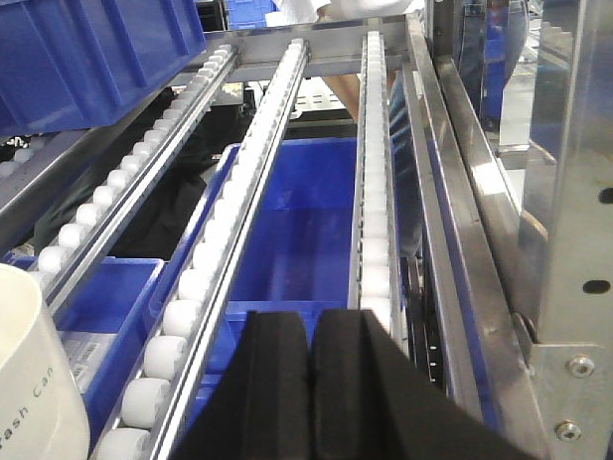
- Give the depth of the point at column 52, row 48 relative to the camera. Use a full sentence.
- The point at column 52, row 48 is at a depth of 53.6 cm.
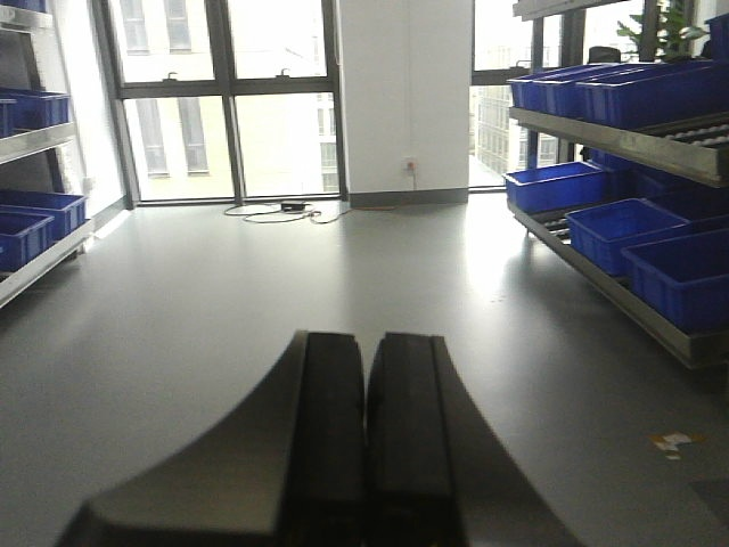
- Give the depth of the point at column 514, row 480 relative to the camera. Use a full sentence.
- The point at column 514, row 480 is at a depth of 7.9 cm.
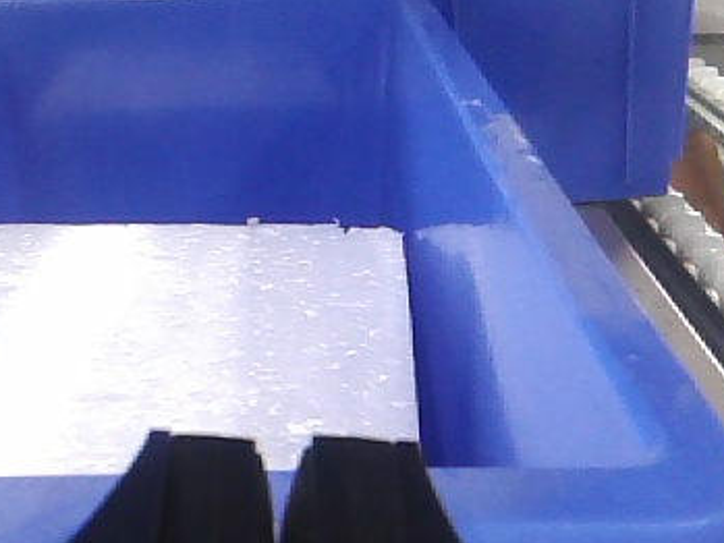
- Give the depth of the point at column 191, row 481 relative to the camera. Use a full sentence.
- The point at column 191, row 481 is at a depth of 10.4 cm.
